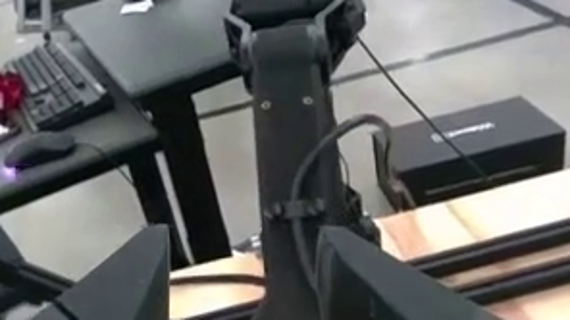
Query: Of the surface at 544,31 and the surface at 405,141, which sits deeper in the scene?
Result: The surface at 544,31.
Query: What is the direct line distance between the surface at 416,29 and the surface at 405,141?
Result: 4.9 feet.
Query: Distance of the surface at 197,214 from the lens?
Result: 3.8 feet.
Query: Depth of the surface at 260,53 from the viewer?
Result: 1.2 feet.
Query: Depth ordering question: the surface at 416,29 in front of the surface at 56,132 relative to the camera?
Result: No.
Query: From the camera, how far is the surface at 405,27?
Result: 11.5 feet.
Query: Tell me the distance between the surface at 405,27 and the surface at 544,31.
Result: 2.2 feet.
